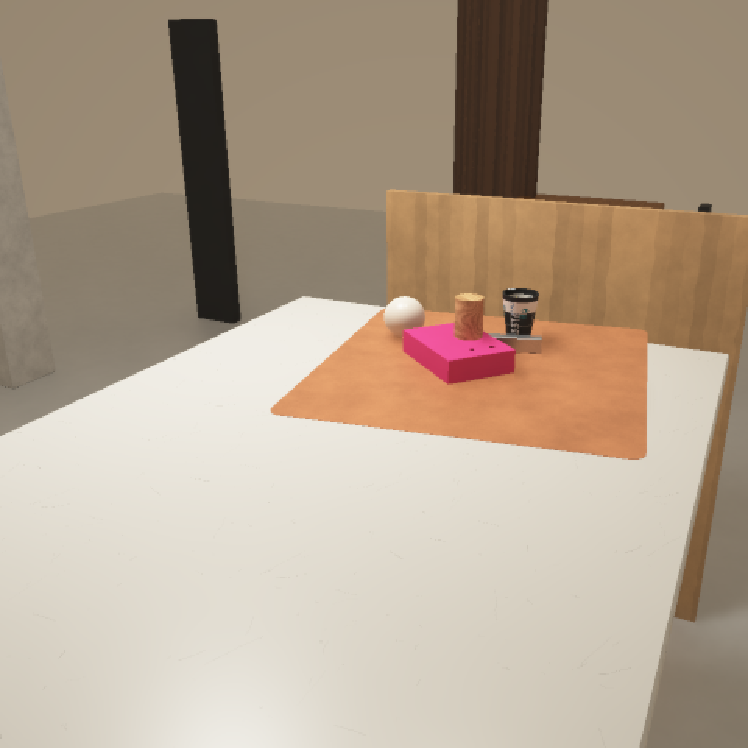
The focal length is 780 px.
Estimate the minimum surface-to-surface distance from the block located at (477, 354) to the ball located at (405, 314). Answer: 2.5 cm
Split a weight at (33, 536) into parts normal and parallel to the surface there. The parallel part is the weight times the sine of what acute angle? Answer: 0 degrees
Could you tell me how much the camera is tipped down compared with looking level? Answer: 21 degrees
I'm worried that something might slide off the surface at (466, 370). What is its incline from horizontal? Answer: 90 degrees
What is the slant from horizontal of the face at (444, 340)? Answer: 0 degrees
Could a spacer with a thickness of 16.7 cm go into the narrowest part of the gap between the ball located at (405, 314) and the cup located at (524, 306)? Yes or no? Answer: No
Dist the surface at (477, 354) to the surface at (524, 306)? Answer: 13.5 cm
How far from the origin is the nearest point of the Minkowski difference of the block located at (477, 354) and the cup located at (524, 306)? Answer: 4.8 cm
